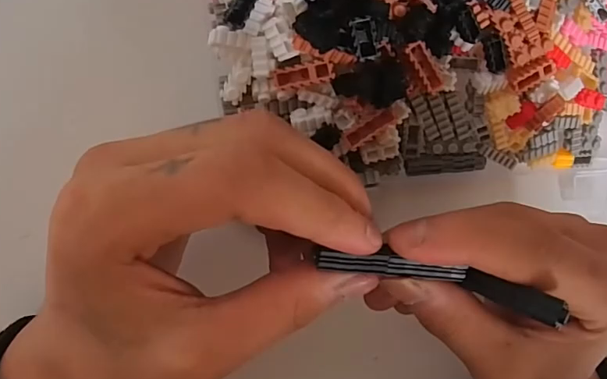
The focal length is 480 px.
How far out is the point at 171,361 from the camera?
12.0cm

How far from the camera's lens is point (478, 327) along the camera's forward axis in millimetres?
142

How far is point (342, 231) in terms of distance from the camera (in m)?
0.12

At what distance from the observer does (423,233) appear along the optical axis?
0.422 ft

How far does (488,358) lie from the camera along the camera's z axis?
0.470 feet

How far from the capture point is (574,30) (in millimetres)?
169

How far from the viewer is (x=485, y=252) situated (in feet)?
0.40

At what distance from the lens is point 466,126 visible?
0.18 metres
